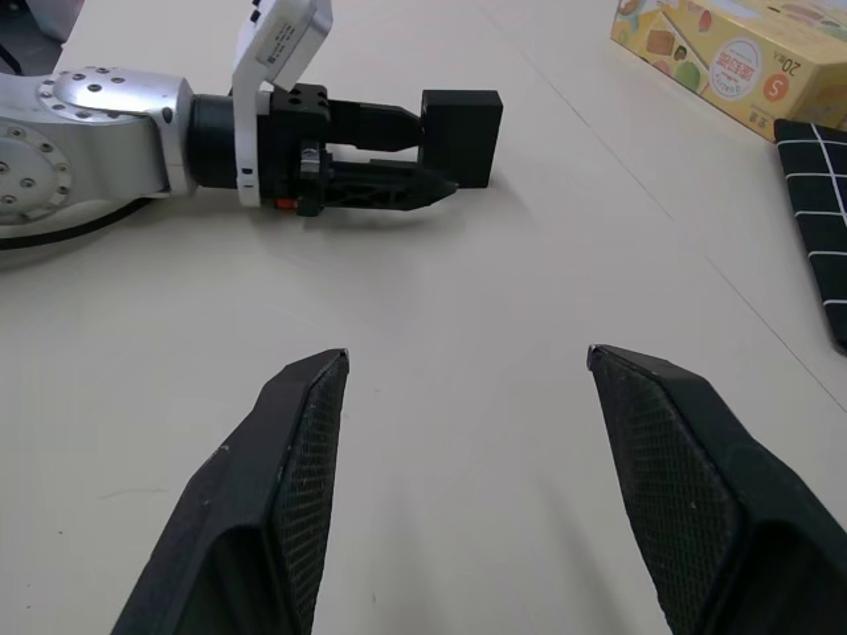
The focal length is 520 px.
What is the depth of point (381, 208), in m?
0.285
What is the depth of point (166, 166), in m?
0.262
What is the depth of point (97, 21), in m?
0.454
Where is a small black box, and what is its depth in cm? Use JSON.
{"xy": [459, 119], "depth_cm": 29.1}
